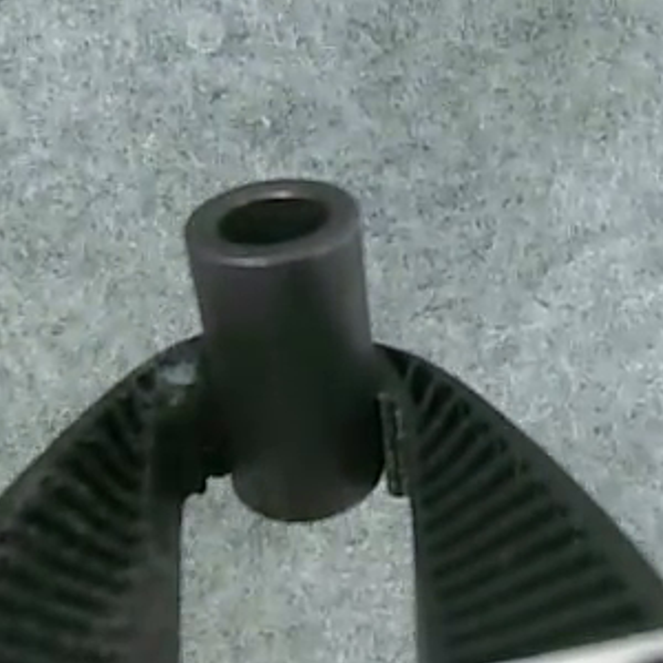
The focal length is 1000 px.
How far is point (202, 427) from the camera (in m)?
0.124
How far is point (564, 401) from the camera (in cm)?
29.3
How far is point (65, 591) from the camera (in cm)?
9.1
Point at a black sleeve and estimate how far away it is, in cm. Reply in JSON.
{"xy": [279, 332], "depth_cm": 11.4}
